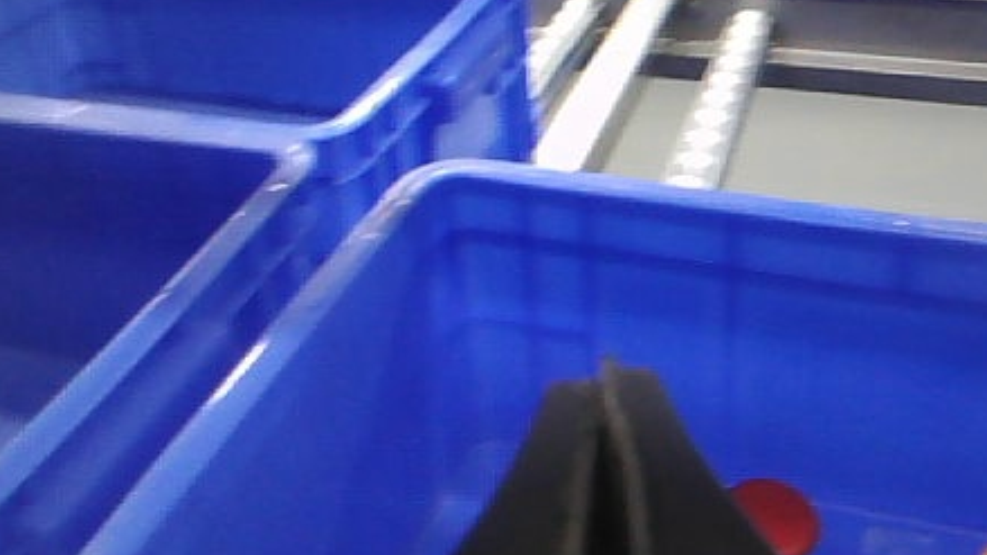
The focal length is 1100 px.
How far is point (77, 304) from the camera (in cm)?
60.1
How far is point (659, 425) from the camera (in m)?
0.10
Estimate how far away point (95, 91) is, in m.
0.94
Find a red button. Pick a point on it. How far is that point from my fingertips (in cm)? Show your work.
Where the fingertips would meet: pixel (608, 459), depth ~ 11.7 cm
Red button: pixel (783, 517), depth ~ 42.5 cm
Ahead = object depth - fingertip depth = 42.5 - 11.7 = 30.8 cm
Right of the fingertips ~ 7.5 cm
Down from the fingertips ~ 10.6 cm
Total distance = sqrt(ahead**2 + right**2 + down**2) = sqrt(30.8**2 + 7.5**2 + 10.6**2) = 33.4 cm
